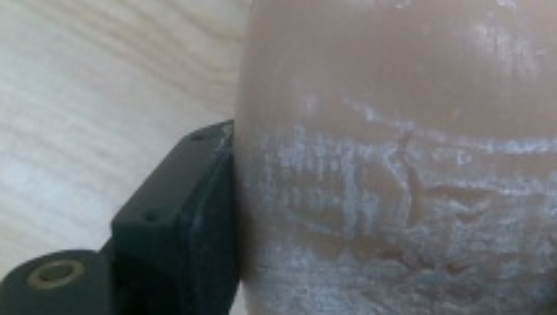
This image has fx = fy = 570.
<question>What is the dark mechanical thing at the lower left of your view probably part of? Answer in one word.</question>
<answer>Gripper</answer>
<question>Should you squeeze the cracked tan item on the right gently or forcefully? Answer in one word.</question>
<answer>Gently</answer>
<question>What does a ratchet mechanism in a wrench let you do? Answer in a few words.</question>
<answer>Turn a fastener without repositioning</answer>
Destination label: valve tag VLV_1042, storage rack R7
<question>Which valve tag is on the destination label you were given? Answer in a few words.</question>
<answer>VLV_1042</answer>
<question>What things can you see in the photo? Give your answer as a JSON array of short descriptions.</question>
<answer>["smooth tan item with cracks and whitish streaks", "dark gripper part", "pale wood-grain surface"]</answer>
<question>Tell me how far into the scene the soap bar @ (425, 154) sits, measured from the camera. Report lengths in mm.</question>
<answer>That's 66 mm.</answer>
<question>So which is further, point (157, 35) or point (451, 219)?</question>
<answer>Point (157, 35) is farther.</answer>
